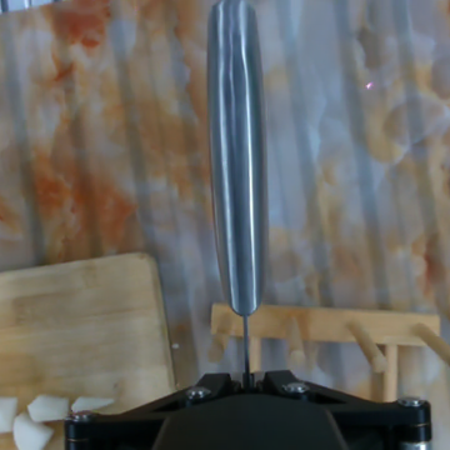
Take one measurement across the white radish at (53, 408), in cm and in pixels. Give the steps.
Physical size ≈ 2.6 cm
Edges: (28, 408), (68, 408)
Size in pixels = 68 - 28 = 40 px
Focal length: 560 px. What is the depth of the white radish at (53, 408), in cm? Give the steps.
Depth = focal length × physical size / size in pixels = 560 × 2.6 / 40 = 36.4 cm
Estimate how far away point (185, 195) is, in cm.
40.9
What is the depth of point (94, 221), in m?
0.412
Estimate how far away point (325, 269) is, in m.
0.406
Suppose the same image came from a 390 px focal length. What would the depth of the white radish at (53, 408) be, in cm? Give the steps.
Depth = focal length × physical size / size in pixels = 390 × 2.6 / 40 = 25.4 cm
